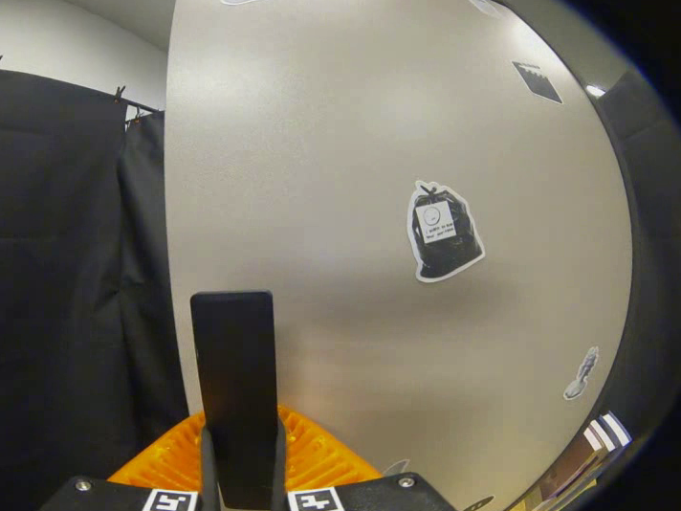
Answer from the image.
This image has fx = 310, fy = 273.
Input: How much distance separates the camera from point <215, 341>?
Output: Roughly 9.5 centimeters.
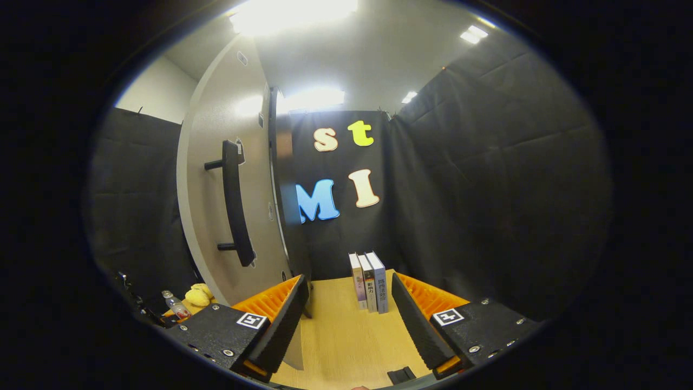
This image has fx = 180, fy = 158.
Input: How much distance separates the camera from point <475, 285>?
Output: Roughly 51.4 centimeters.
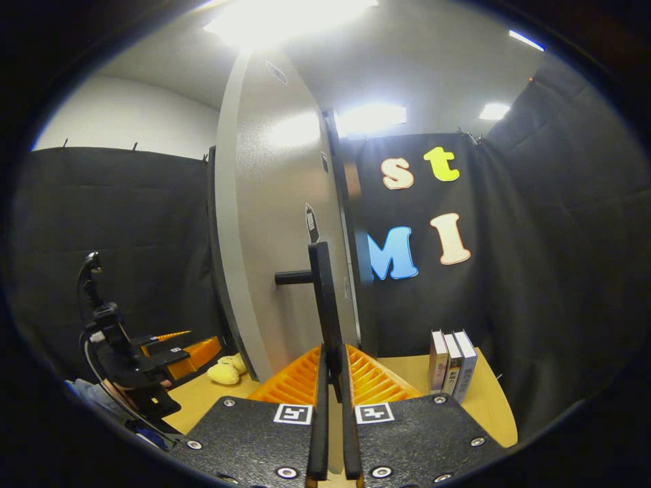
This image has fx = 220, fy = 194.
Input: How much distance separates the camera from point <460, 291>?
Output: Roughly 86.0 centimeters.
